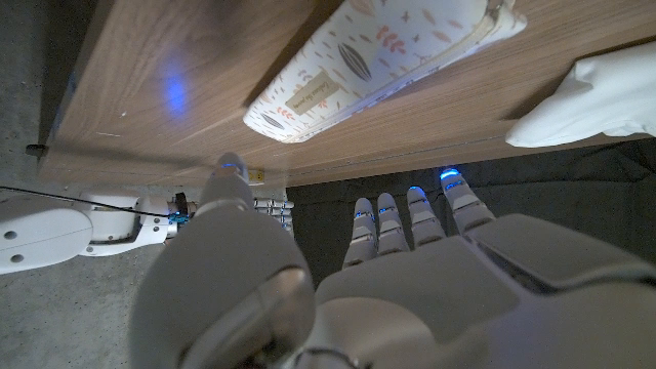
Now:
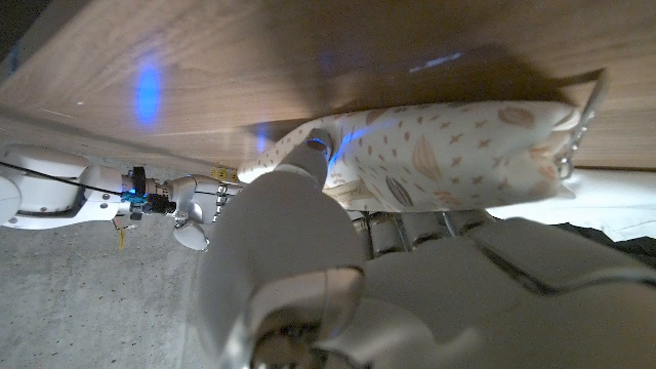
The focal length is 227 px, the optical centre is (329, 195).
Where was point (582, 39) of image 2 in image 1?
out of view
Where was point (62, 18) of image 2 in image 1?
[103, 15]
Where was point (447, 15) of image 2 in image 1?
out of view
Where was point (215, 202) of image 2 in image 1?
hidden
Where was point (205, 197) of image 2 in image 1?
hidden
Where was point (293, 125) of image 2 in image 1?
hidden
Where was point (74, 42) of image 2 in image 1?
[113, 39]
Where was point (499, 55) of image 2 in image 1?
out of view
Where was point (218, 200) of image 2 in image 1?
hidden
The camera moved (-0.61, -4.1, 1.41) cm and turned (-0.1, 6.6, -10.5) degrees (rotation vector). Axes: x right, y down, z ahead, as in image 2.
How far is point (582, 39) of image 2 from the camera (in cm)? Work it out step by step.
In image 1: out of view, so can't triangulate
Estimated depth ≈ 6.3 cm
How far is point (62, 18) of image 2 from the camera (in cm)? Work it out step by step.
In image 1: (103, 15)
Lens distortion: small, but non-square pixels can throw off triangulation
Estimated depth ≈ 8.6 cm
